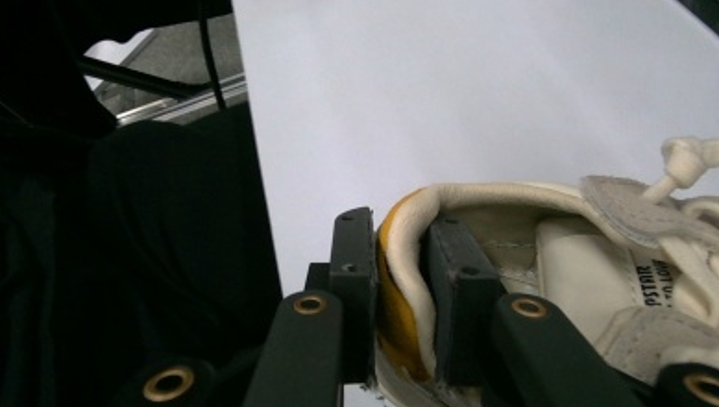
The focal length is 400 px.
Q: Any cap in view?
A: no
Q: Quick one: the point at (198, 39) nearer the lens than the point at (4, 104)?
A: no
